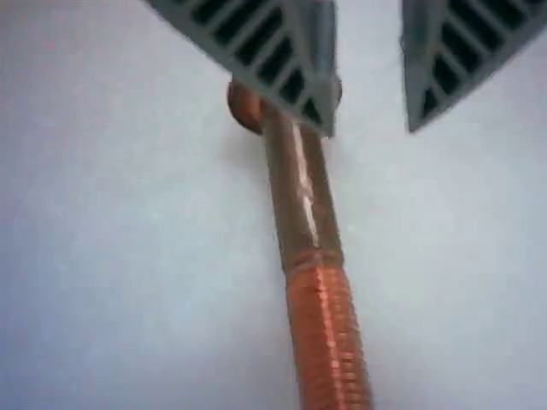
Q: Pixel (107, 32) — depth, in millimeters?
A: 178 millimeters
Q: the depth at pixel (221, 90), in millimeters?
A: 176 millimeters
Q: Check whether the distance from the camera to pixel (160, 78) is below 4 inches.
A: No
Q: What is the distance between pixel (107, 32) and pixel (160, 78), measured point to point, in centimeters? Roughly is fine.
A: 3 centimeters
